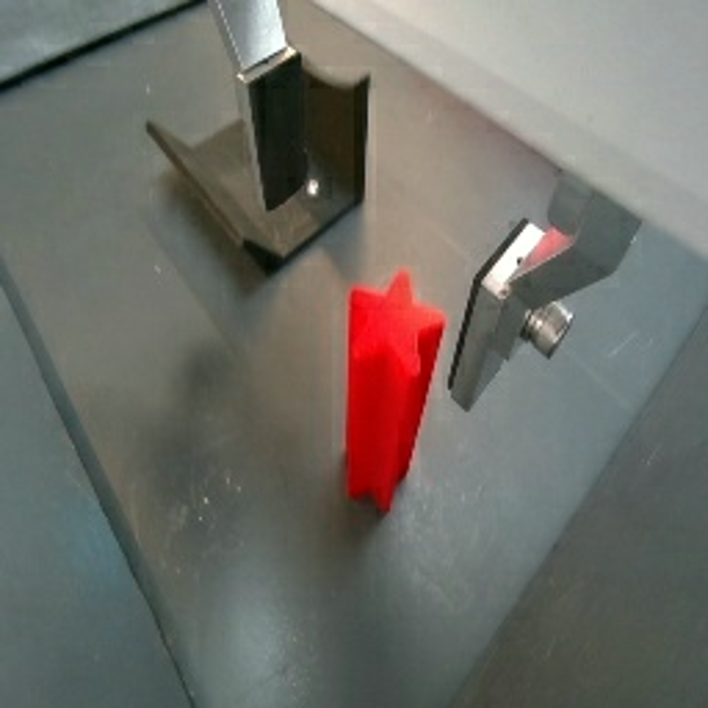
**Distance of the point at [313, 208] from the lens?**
Estimated at 12.3 in.

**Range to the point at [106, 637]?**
6.9 in, roughly.

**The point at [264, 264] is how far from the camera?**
Close to 11.7 in.

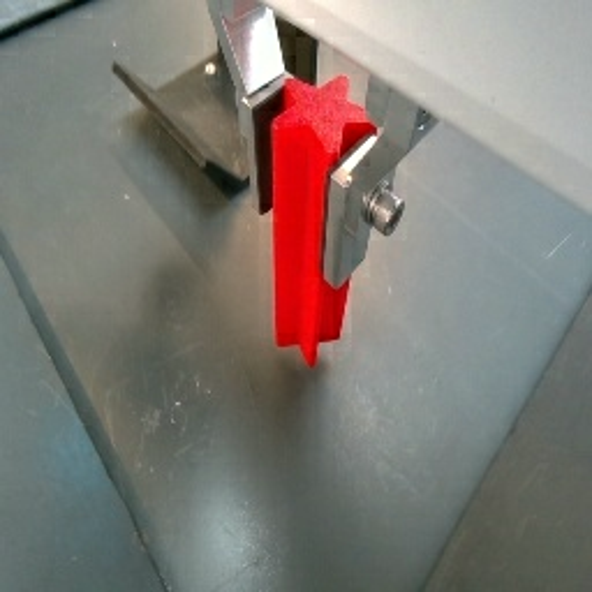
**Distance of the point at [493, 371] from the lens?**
Estimated at 8.2 in.

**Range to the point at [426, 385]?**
8.0 in, roughly.

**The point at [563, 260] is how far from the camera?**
Close to 9.5 in.

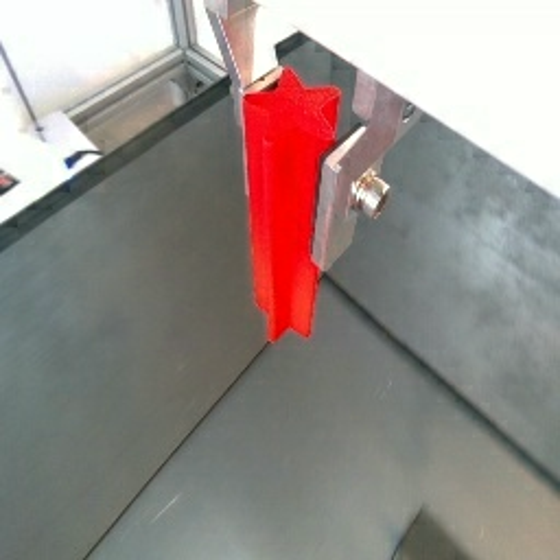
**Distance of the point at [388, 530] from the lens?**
Estimated at 12.9 in.

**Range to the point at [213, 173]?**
14.8 in, roughly.

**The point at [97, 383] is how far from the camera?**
Close to 12.5 in.

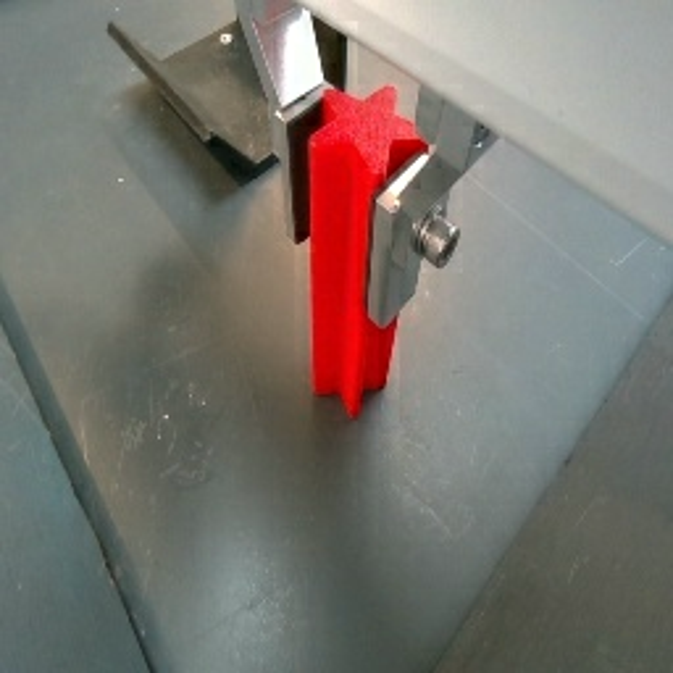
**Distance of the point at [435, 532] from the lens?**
Estimated at 6.6 in.

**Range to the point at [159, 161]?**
10.4 in, roughly.

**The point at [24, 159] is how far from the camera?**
Close to 10.4 in.

